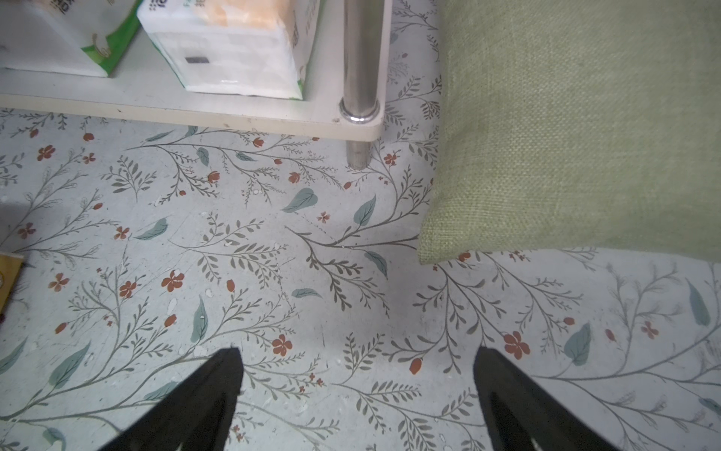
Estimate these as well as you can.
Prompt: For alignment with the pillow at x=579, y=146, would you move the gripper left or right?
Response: The pillow at x=579, y=146? right.

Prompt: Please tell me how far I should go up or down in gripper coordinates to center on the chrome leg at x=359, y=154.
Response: The TCP, moving up or down in gripper coordinates to center on the chrome leg at x=359, y=154, needs to go 3.6cm up.

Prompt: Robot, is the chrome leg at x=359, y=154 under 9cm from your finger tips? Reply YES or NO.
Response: NO

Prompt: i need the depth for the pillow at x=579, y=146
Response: The pillow at x=579, y=146 sits about 13.3cm away.

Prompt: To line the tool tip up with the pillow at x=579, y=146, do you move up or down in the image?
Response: It has to go up to point at the pillow at x=579, y=146.

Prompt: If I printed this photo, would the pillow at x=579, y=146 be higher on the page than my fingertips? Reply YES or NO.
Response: YES.

